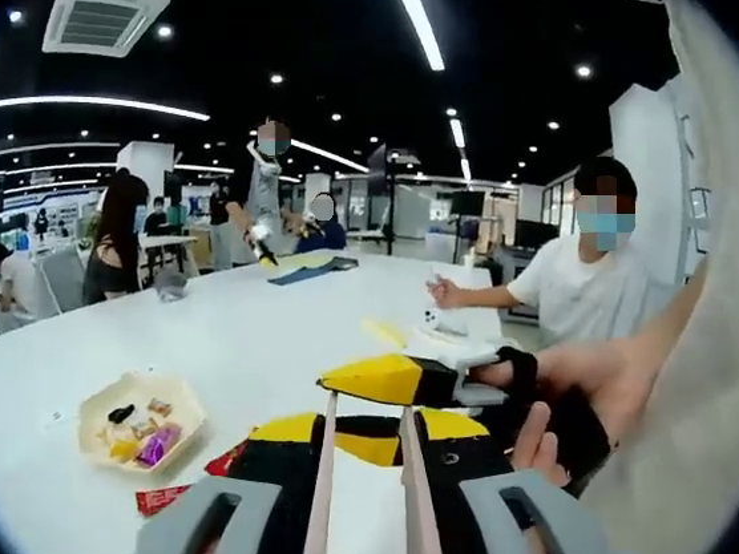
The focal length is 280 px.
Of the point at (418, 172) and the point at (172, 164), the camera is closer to the point at (172, 164).
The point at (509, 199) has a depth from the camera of 5.72 m.
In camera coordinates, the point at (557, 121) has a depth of 2.96 m.
